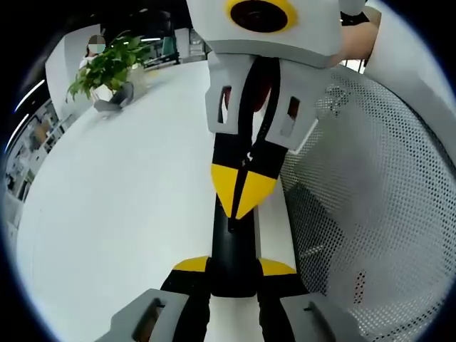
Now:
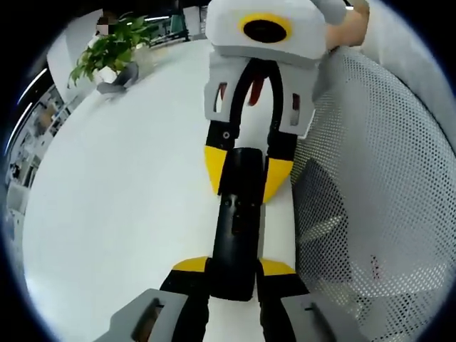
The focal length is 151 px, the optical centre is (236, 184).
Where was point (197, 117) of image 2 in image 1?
[194, 135]
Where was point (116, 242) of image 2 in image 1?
[115, 251]
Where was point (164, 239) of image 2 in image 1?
[166, 245]
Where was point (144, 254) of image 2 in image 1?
[145, 260]
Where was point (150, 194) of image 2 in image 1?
[150, 204]
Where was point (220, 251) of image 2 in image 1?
[219, 250]
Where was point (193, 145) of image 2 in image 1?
[191, 160]
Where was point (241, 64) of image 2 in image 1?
moved
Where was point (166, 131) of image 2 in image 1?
[163, 147]
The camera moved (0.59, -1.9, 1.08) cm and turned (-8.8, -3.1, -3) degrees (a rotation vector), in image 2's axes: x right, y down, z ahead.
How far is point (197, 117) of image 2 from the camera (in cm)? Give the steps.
Match in image 1: (194, 135)
Lens distortion: too large to triangulate
Depth by eye ~ 22.2 cm
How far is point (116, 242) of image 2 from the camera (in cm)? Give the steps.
Match in image 1: (115, 251)
Lens distortion: too large to triangulate
Depth by eye ~ 13.0 cm
